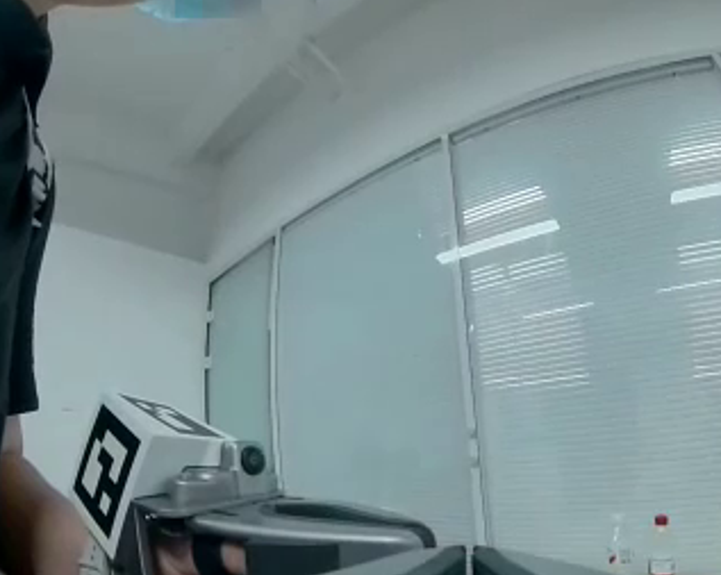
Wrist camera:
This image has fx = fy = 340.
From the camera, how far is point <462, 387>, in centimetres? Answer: 106.1
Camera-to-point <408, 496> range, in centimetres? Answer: 108.3
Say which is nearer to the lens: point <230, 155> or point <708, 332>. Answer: point <708, 332>
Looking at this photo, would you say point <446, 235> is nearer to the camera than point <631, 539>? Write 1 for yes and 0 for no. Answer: 0
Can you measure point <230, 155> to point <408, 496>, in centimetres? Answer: 319.9
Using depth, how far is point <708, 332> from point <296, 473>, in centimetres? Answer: 175.0
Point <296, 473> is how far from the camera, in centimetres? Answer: 152.8
